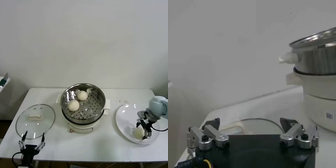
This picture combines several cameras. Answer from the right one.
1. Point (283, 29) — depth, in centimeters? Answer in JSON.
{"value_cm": 66.4}
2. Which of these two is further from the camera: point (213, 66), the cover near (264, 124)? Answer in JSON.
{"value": "point (213, 66)"}
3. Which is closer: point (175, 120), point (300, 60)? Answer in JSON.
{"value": "point (300, 60)"}
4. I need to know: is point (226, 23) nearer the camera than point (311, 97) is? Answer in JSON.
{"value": false}
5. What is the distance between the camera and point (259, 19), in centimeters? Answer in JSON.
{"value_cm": 65.6}
